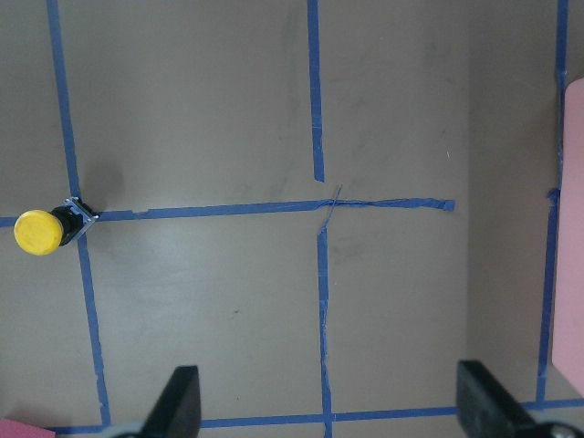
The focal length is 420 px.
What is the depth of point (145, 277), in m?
0.435
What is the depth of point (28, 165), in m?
0.413
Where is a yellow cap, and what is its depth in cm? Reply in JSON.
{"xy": [37, 228], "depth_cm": 34.6}
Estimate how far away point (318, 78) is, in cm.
40.1
